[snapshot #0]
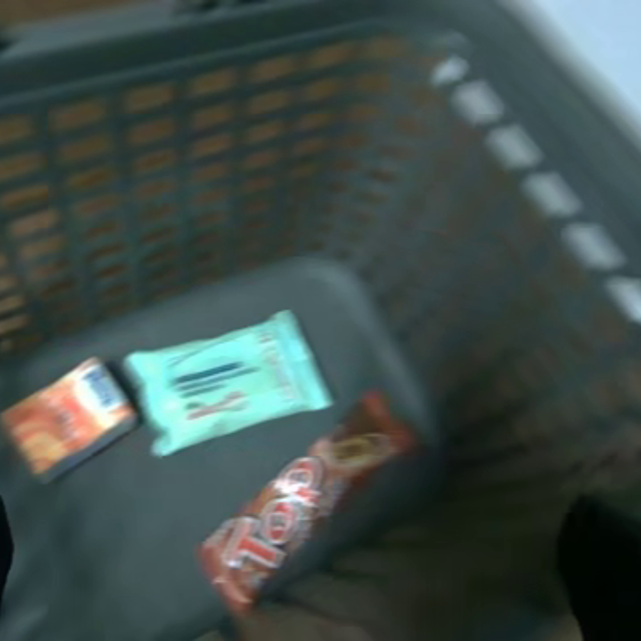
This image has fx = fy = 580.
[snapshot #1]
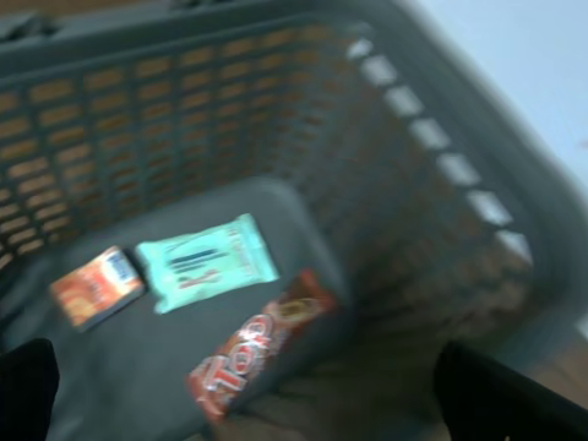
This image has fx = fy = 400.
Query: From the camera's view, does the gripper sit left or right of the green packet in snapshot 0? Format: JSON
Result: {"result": "right"}
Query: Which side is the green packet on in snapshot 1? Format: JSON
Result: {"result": "left"}
